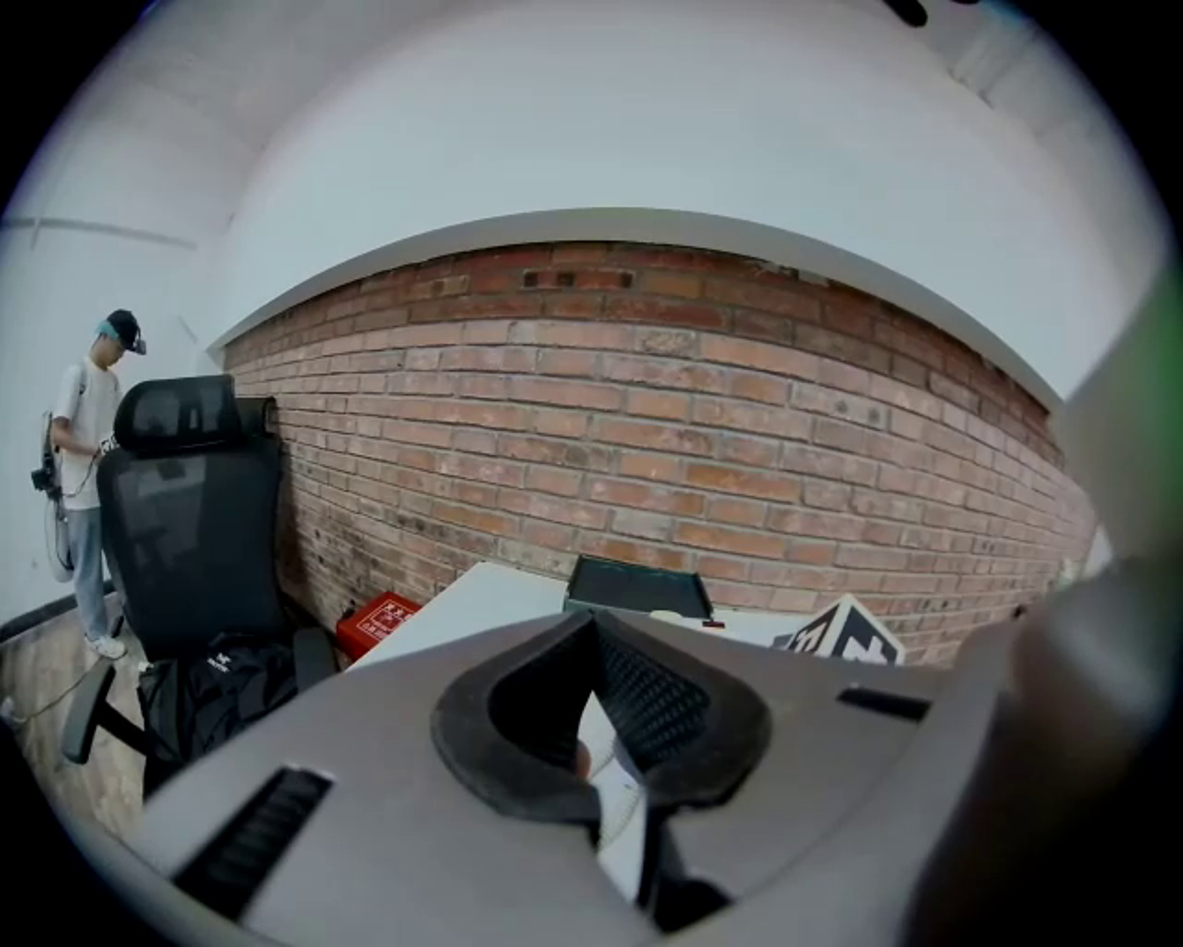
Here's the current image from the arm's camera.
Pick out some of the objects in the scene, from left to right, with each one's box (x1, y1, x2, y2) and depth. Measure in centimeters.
red box: [336, 592, 420, 660]; 53.5 cm
black tray: [564, 555, 712, 620]; 48.5 cm

